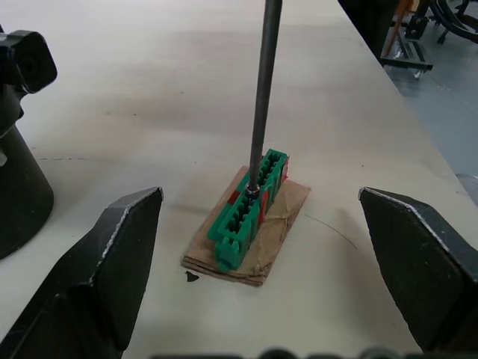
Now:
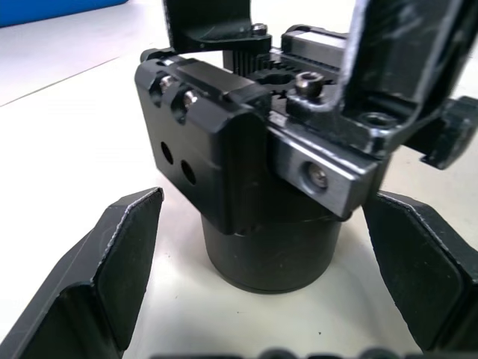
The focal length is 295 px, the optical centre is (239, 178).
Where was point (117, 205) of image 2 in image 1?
on the gripper
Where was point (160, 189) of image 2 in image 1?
on the gripper
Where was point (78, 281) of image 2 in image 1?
on the gripper
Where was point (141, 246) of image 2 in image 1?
on the gripper
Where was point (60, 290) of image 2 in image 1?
on the gripper
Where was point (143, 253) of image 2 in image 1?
on the gripper
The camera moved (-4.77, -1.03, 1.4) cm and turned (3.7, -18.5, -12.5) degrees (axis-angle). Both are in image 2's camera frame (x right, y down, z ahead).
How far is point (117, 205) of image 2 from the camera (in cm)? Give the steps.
Match in image 1: it moves with the camera, so can't triangulate
Depth by eye ≈ 7.5 cm
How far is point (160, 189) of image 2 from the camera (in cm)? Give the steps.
Match in image 1: it moves with the camera, so can't triangulate
Depth by eye ≈ 8.8 cm
